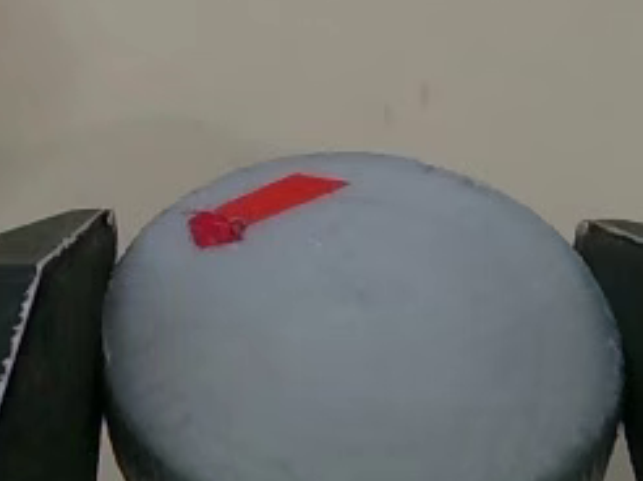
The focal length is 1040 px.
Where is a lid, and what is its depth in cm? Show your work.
Position in the image: (356, 372)
Endpoints: (105, 377), (620, 377)
Apparent span = 620 - 105 = 515 px
Actual span ~ 4.3 cm
Depth = focal length * actual span / apparent span = 1040 * 4.3 / 515 = 8.7 cm
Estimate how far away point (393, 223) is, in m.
0.096
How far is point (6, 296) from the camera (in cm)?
7.4
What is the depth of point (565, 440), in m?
0.079
